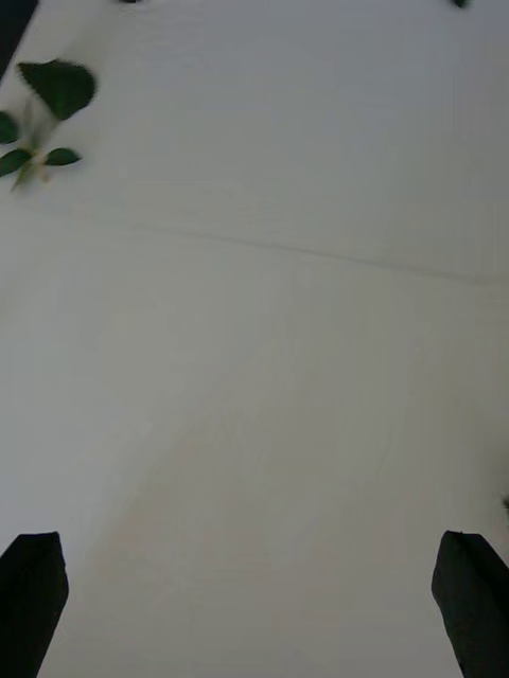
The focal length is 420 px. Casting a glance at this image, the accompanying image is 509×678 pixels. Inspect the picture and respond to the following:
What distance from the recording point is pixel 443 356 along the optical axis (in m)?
0.386

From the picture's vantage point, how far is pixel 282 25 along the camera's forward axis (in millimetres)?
524

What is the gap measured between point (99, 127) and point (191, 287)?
0.825 feet

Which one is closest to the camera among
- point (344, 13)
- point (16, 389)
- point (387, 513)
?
point (387, 513)

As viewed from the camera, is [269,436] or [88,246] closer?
[269,436]

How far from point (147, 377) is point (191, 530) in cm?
14.6

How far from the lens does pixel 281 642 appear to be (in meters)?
0.331

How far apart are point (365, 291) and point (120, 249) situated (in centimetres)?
26.3

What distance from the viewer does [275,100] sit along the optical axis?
1.608ft

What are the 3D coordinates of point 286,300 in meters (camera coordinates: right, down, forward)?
(0.034, -0.039, 0.416)

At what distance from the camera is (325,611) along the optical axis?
1.099 feet

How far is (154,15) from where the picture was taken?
55.1 cm

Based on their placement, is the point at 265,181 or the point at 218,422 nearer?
the point at 218,422

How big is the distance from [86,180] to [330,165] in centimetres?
28.1

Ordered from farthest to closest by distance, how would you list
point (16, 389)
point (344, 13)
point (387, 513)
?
point (344, 13)
point (16, 389)
point (387, 513)

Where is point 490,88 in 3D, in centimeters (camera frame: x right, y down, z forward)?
(27.0, -28.6, 46.7)

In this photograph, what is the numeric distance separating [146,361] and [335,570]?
0.828 feet

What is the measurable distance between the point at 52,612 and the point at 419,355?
35.9 cm

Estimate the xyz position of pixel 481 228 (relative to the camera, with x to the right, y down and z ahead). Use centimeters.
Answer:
(23.3, -11.3, 41.9)

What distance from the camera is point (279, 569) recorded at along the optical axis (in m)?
0.347

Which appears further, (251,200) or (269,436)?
(251,200)

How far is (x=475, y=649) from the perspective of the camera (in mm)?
88

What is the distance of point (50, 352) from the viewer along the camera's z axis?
42.4 centimetres
